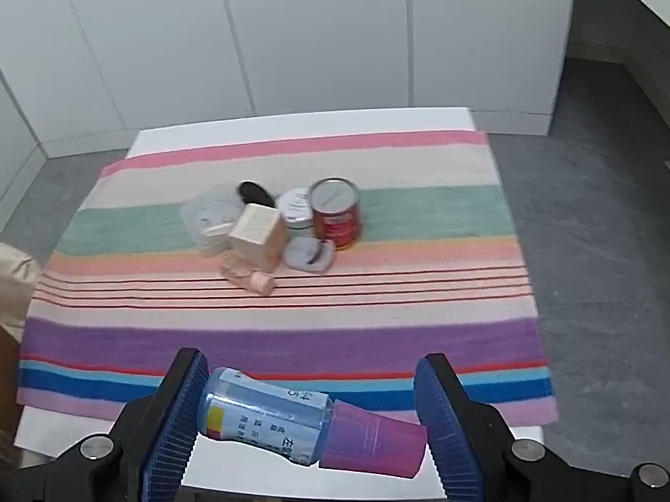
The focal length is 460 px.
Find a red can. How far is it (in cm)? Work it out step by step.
Location: (332, 196)
Edges: (332, 177), (337, 249)
Apparent size = sqrt((337 - 332)^2 + (249 - 177)^2) = 72 px
Actual size ≈ 7.9 cm
Depth = focal length * actual size / apparent size = 460 * 7.9 / 72 = 50.5 cm
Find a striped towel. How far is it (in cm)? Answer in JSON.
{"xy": [434, 276], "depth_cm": 47.5}
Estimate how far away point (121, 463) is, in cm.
7.1
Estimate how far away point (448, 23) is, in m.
1.04
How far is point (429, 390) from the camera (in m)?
0.11
